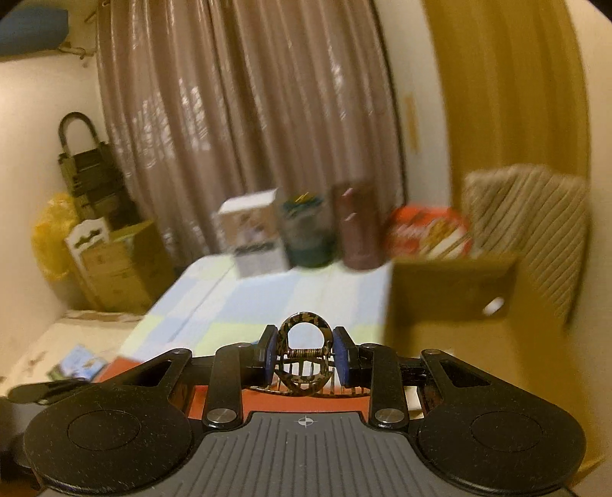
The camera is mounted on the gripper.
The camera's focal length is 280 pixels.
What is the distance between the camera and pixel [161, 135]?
About 1.56 m.
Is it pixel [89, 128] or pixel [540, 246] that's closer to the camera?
Pixel [540, 246].
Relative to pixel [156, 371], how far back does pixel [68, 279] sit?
About 1.16 m.
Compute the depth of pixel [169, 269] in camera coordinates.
About 1.40 m.
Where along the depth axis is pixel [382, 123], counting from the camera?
About 1.36 m.
